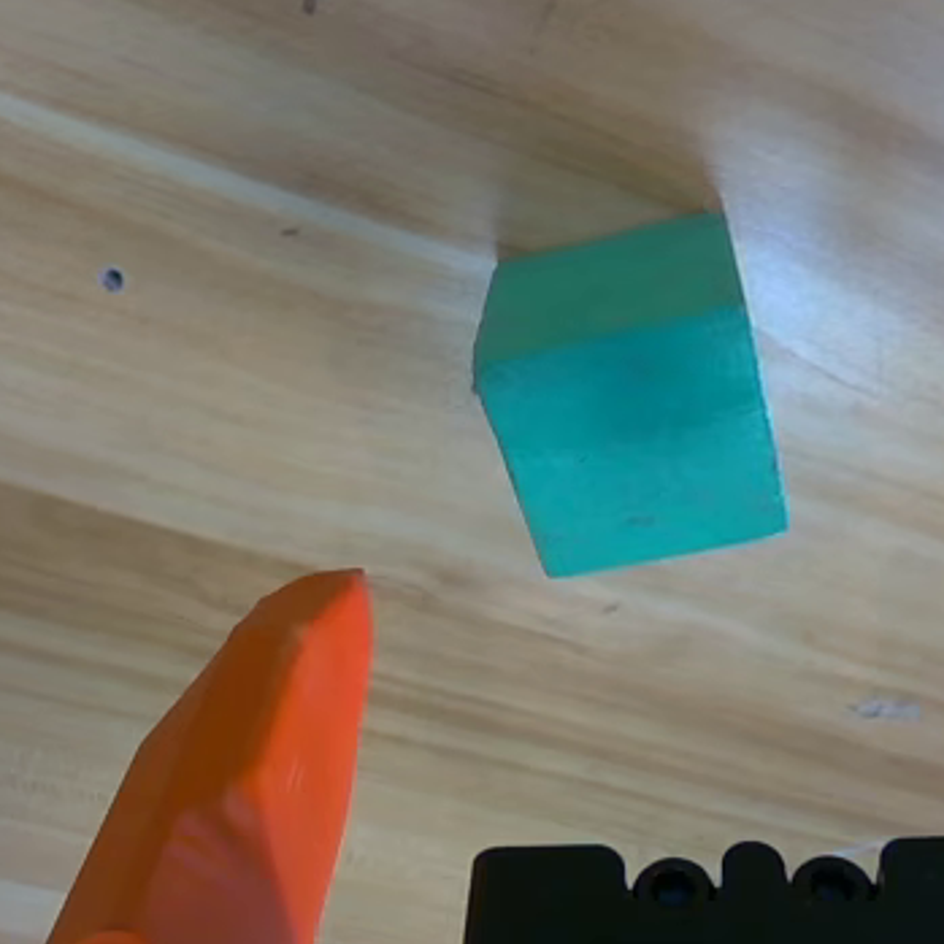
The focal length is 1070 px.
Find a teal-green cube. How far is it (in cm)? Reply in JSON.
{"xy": [612, 355], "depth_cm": 15.1}
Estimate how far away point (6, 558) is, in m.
0.224
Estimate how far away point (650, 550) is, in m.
0.171
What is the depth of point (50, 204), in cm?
17.9
